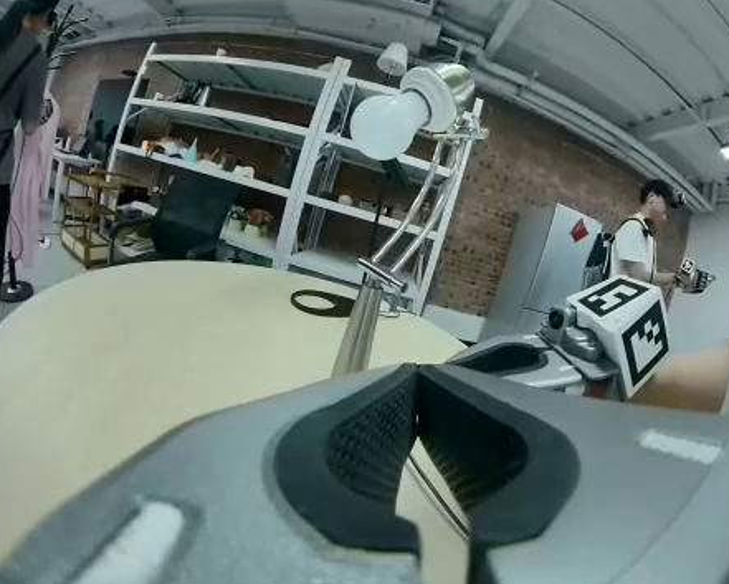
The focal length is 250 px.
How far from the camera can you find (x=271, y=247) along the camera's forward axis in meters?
1.691

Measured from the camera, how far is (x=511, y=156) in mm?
1817

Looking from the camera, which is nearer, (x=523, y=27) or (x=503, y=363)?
(x=503, y=363)

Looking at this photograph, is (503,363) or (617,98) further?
(617,98)

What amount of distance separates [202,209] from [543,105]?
2724mm

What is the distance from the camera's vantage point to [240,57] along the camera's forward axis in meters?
1.768

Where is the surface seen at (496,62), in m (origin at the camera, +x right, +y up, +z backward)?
(1.171, 2.130, -1.499)

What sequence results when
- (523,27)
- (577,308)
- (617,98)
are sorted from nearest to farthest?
(577,308) < (523,27) < (617,98)

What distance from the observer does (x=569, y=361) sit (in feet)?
0.523

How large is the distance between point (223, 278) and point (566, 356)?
785mm

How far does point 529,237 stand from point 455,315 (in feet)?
3.252

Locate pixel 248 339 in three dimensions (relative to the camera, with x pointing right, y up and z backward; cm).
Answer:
(-22.4, -9.6, -48.1)

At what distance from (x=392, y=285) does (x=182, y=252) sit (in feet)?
5.204

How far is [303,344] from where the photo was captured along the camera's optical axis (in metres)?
0.518

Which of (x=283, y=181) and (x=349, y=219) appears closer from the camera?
(x=283, y=181)

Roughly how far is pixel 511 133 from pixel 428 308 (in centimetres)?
186.4

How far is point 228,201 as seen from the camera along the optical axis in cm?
137.5

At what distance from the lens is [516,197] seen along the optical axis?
1922 millimetres

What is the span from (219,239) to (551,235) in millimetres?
2179

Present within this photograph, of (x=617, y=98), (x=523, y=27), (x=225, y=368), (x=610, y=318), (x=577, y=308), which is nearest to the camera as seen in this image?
(x=610, y=318)

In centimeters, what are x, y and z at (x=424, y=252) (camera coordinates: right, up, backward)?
(51.7, 34.3, -211.4)

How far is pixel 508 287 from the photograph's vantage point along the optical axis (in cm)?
190.4

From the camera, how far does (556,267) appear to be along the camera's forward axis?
1.506 metres
